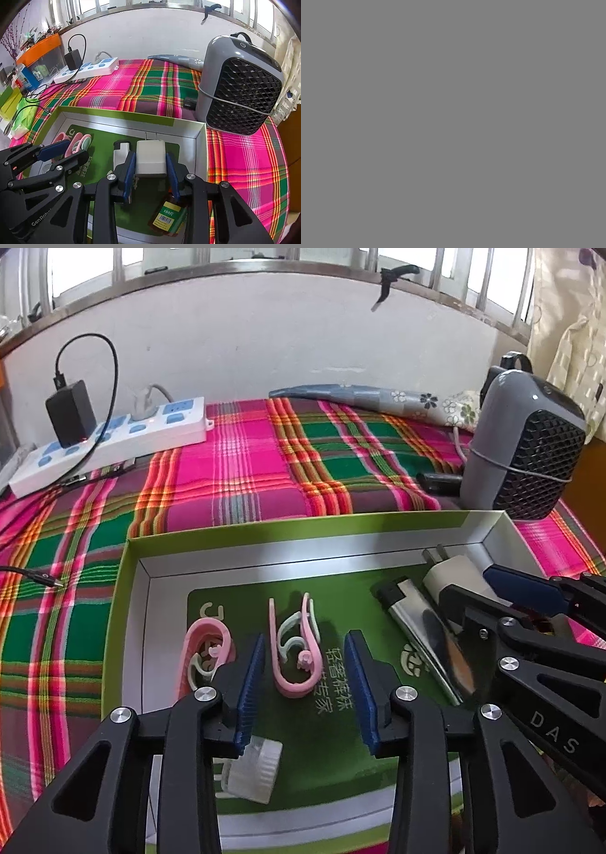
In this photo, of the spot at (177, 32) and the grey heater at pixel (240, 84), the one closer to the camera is the grey heater at pixel (240, 84).
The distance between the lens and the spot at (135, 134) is 6.1 inches.
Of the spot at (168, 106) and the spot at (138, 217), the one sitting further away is the spot at (168, 106).
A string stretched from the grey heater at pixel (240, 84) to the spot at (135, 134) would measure 5.6 inches.
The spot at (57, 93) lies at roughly 10.1 inches from the camera.
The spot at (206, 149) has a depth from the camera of 4.1 inches.
